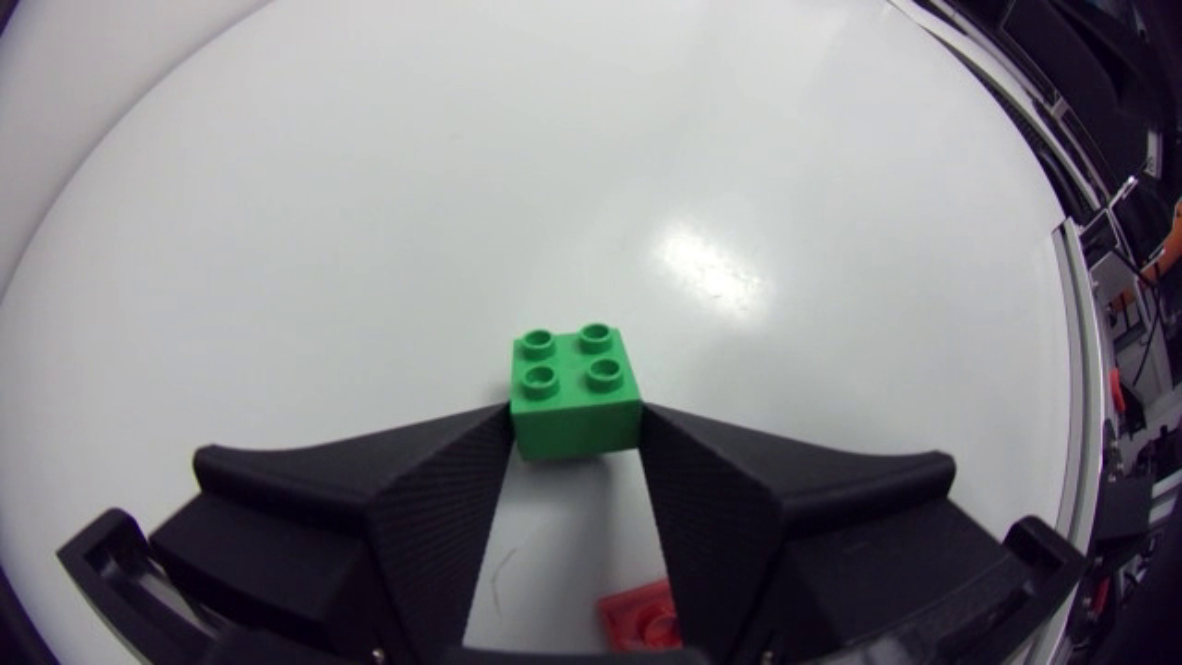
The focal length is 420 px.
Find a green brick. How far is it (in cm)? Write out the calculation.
Pixel: (577, 394)
Opposite edges: (510, 399), (635, 383)
Span in pixels = sqrt((635 - 510)^2 + (399 - 383)^2) = 126 px
Real span: about 3.0 cm
Distance from the camera = focal length * real span / span in pixels = 420 * 3.0 / 126 = 10.0 cm
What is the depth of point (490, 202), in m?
0.16
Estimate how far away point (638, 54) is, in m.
0.22
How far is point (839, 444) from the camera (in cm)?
12.6
